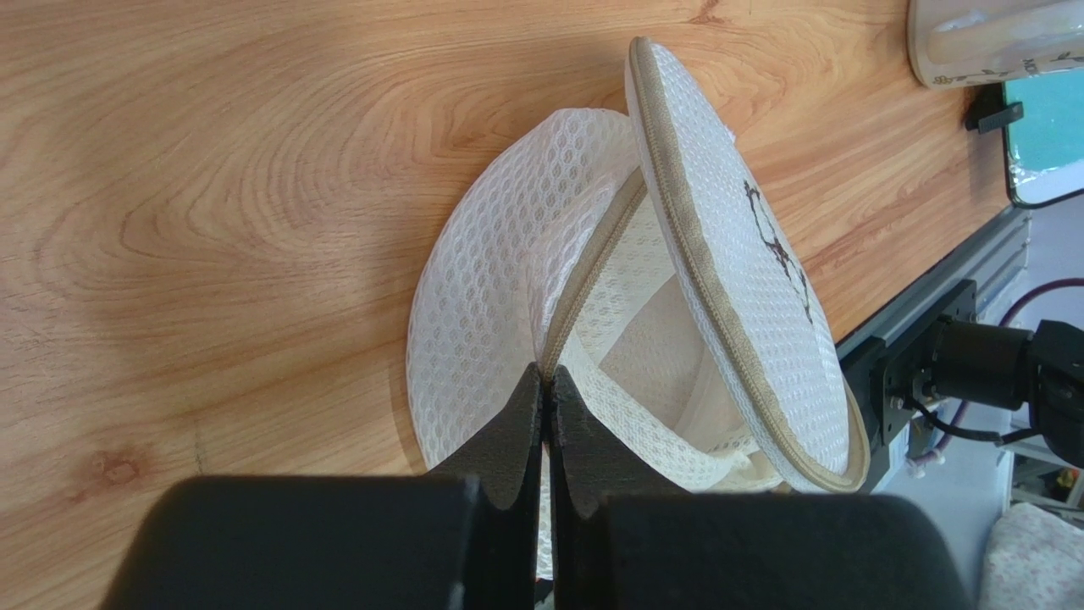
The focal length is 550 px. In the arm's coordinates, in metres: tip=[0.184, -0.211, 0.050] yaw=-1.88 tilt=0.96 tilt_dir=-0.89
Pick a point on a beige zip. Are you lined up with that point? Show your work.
Beige zip: pixel (712, 318)
Going straight down, the gripper lands at: (465, 353)
Offset right in the picture ≈ 0.015 m
Offset up in the picture ≈ 0.021 m
Picture right, in the arm's axes = (cos(yaw), sin(yaw)) = (cos(-1.88), sin(-1.88)) = (-0.304, -0.953)
Picture up, in the arm's axes = (-sin(yaw), cos(yaw)) = (0.953, -0.304)
Move = offset right × picture right + offset up × picture up = 0.015 × (-0.304, -0.953) + 0.021 × (0.953, -0.304) = (0.015, -0.021) m
Target = tip + move = (0.184, -0.211) + (0.015, -0.021) = (0.199, -0.232) m
Length of the move = √(0.015² + (-0.021)²) = 0.026 m
Lined up (within 0.02 m)? 0.026 ≥ 0.02, so no
